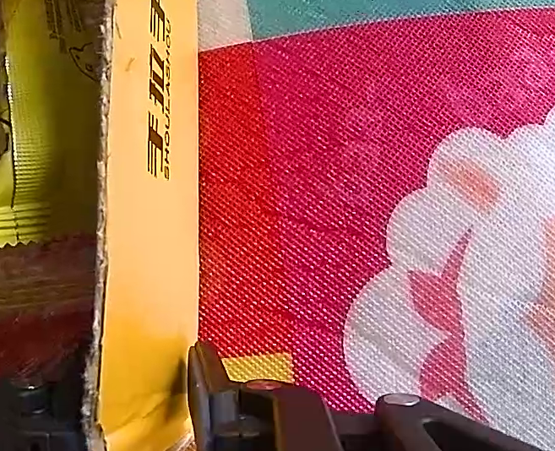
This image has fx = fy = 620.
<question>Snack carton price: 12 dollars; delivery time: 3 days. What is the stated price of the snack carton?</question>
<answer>12 dollars</answer>
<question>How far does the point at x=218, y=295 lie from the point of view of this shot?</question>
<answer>19.0 centimetres</answer>
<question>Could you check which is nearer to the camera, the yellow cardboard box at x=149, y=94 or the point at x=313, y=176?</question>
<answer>The yellow cardboard box at x=149, y=94</answer>
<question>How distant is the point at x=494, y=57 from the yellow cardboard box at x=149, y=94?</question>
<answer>12.1 centimetres</answer>
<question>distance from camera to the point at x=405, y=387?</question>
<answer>18.1 centimetres</answer>
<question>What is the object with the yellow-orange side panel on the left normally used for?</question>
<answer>It is normally used for holding, storing or transporting items.</answer>
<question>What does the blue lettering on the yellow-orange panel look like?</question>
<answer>The lettering is dark brown or black, not blue.</answer>
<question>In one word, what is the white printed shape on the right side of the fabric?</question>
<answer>Flower</answer>
